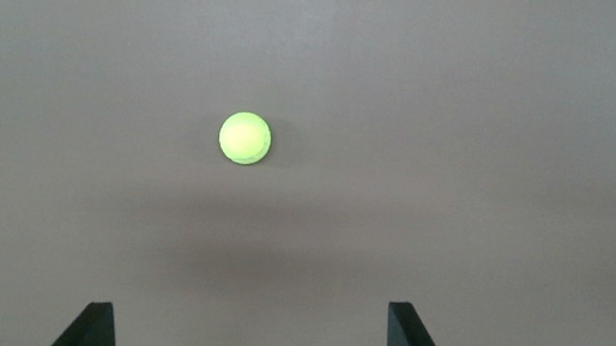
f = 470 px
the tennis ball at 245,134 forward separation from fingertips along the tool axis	0.42 metres
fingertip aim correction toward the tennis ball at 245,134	0.04 metres left; 0.03 metres up
